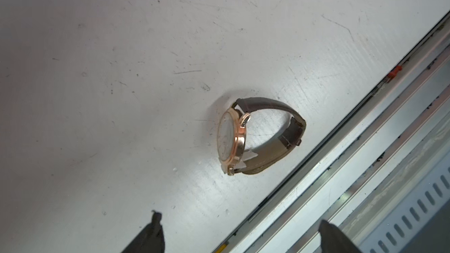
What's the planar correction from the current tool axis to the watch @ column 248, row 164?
Right 0.007 m, down 0.029 m.
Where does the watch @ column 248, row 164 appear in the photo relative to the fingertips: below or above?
Above.
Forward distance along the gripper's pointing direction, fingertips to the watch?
Approx. 0.077 m.
